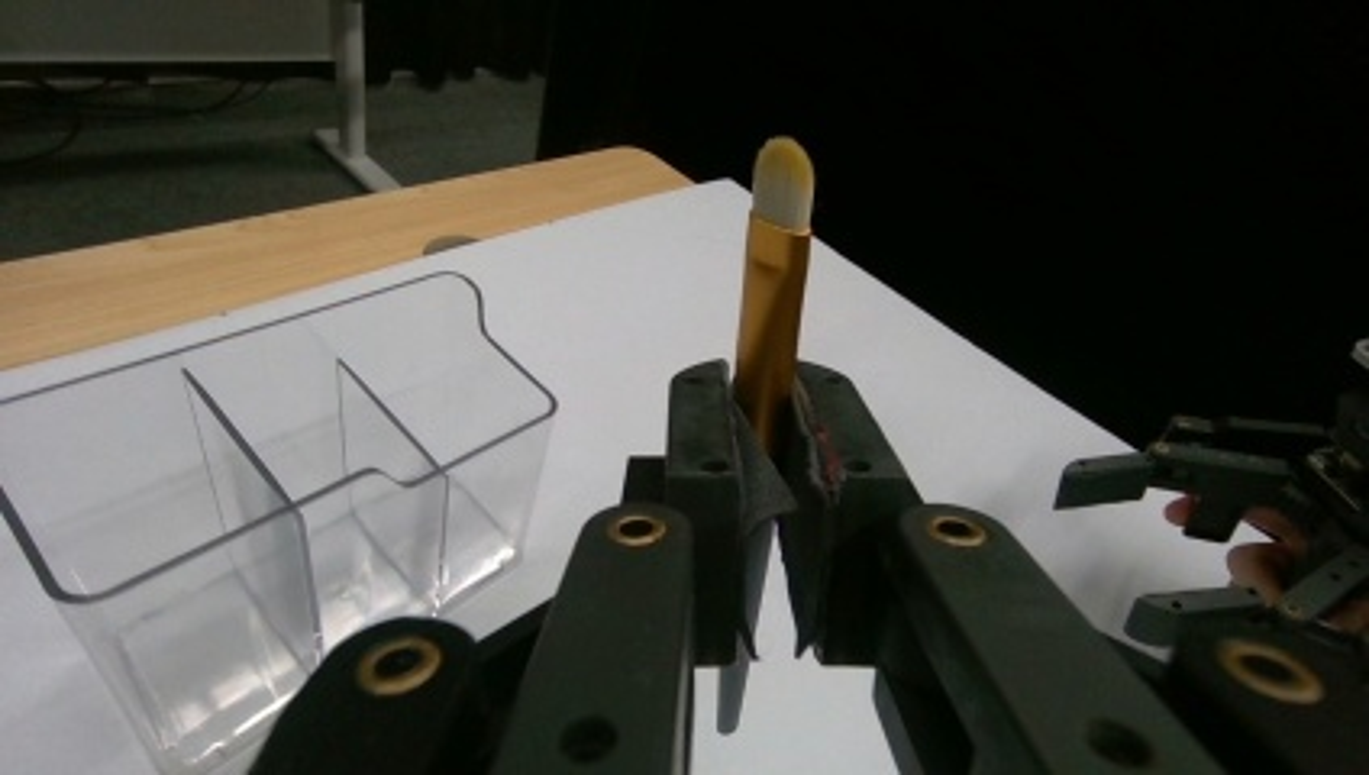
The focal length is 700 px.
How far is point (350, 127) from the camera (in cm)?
155.1
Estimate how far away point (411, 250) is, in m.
0.434
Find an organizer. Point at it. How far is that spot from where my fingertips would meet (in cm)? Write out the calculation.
Where the fingertips would meet: pixel (749, 428), depth: about 11.2 cm
Organizer: pixel (269, 482), depth: about 16.7 cm
Ahead = object depth - fingertip depth = 16.7 - 11.2 = 5.5 cm
Right of the fingertips: about -11.0 cm
Down from the fingertips: about 1.6 cm
Straight-line distance = sqrt(ahead^2 + right^2 + down^2) = sqrt(5.5^2 + (-11.0)^2 + 1.6^2) = 12.4 cm
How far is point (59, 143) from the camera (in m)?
1.410
